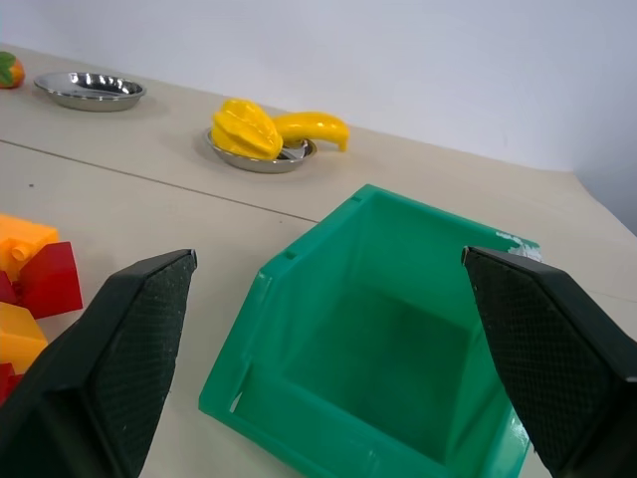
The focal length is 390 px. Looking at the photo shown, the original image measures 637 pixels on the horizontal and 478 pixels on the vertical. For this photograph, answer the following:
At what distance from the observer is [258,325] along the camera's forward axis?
6.78 inches

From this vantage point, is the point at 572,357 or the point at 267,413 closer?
the point at 572,357

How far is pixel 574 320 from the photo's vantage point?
6.5 cm

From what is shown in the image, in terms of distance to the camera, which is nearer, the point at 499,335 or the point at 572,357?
the point at 572,357

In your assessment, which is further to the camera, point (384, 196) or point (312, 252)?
point (384, 196)

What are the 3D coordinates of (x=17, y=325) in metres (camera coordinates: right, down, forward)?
(-0.146, 0.043, 0.191)

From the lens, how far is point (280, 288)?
0.182 metres

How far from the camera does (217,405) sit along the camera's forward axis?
16.4 cm

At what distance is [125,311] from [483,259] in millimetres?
77

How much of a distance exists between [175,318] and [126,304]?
0.92 inches

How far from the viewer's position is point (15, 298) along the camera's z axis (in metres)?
0.227

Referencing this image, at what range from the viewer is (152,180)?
425 mm

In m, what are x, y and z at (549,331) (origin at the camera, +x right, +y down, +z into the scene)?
(0.042, 0.016, 0.068)

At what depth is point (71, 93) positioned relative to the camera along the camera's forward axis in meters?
0.574

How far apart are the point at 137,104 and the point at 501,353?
2.239ft

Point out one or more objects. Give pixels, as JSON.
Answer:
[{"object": "bin", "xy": [299, 329]}]

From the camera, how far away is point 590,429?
0.061 meters

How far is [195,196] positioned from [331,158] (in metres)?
0.226
